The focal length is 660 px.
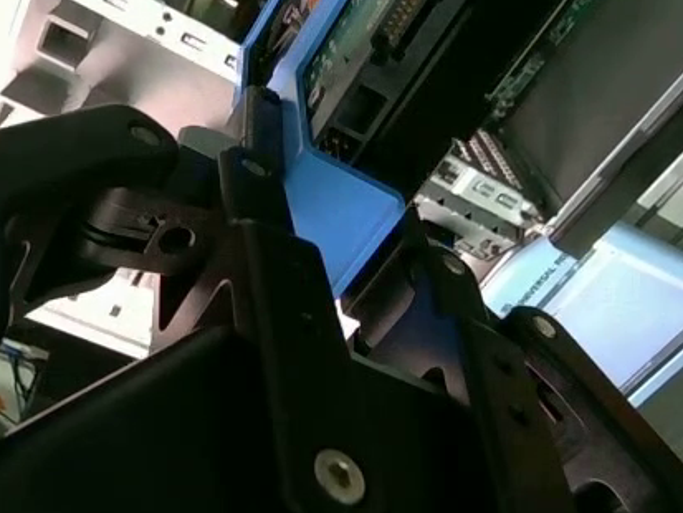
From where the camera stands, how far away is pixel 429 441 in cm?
8.8

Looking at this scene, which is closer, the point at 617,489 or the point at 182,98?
the point at 617,489

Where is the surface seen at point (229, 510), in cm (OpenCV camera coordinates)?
(-1.1, 2.5, 6.6)

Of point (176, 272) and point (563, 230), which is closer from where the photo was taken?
point (176, 272)

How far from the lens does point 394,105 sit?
0.425 ft

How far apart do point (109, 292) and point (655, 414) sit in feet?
6.159

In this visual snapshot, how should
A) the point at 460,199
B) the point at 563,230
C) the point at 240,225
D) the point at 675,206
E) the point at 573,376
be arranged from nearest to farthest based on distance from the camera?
the point at 240,225
the point at 573,376
the point at 563,230
the point at 460,199
the point at 675,206

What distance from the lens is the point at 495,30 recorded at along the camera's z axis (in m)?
0.121

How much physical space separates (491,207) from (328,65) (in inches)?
8.63

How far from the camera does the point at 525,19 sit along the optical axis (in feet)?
0.393

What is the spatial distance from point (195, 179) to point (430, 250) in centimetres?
5.0

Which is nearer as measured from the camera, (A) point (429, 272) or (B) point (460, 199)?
(A) point (429, 272)

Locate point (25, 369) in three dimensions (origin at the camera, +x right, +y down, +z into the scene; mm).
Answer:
(-745, 270, 1498)

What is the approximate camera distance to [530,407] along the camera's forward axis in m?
0.096

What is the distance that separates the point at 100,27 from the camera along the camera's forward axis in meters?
0.435

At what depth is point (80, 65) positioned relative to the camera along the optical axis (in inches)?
16.58

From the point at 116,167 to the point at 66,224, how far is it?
1.2cm

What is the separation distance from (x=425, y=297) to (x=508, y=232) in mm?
302

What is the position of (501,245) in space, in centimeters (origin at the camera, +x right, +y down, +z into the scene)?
(9.8, -0.7, 41.5)

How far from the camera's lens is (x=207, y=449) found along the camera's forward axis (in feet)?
0.231

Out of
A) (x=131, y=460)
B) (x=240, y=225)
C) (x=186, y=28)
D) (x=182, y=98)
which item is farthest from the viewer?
(x=182, y=98)

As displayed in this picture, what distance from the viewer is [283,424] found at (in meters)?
0.069
